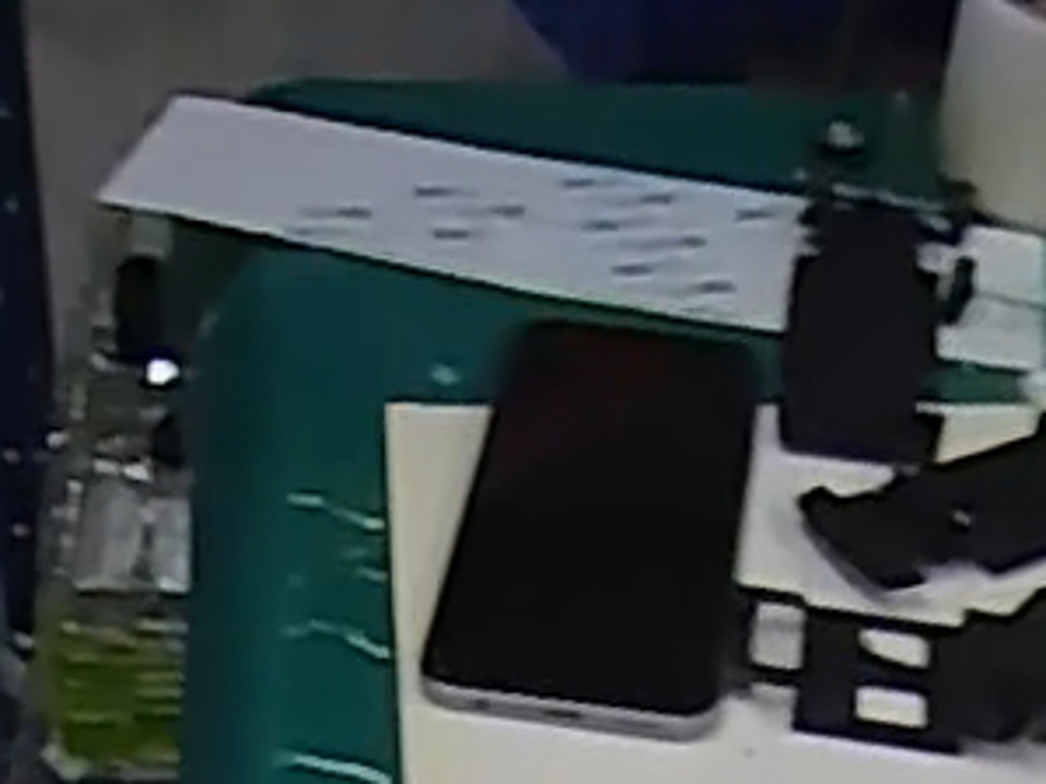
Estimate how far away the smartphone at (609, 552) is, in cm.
58.7
